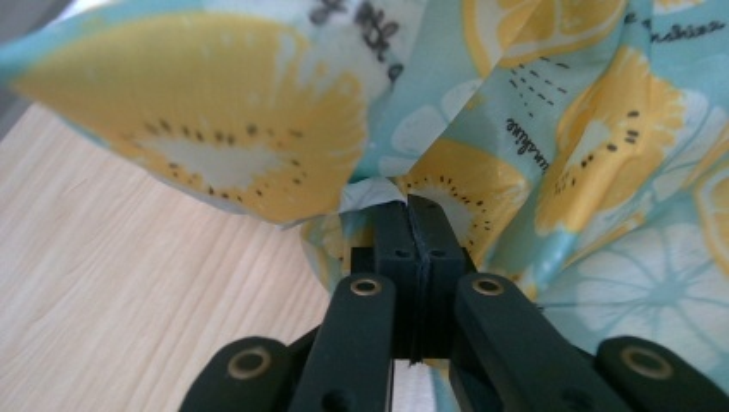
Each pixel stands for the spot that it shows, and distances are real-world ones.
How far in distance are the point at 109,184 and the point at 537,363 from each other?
0.927 feet

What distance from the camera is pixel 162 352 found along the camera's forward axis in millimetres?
170

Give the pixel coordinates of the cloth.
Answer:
[552, 129]

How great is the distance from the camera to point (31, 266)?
0.24 m

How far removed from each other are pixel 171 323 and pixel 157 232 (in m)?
0.06

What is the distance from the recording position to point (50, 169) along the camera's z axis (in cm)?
29.5

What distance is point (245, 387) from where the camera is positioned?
51 millimetres

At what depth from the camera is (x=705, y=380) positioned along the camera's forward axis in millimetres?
51

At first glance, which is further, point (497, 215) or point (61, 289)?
point (61, 289)

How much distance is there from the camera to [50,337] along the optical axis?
20.7 cm

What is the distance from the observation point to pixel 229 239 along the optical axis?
184 millimetres

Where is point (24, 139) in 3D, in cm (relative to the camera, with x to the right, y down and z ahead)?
(-31.3, -6.1, 34.1)

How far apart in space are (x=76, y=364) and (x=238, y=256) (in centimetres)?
10.5

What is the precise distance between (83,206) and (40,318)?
0.243ft

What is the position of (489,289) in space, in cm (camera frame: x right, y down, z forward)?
(2.4, 1.6, 7.2)

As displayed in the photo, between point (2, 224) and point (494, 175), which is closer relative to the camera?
point (494, 175)

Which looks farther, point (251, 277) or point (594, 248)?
point (251, 277)

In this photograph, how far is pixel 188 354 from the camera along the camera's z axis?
0.16 metres
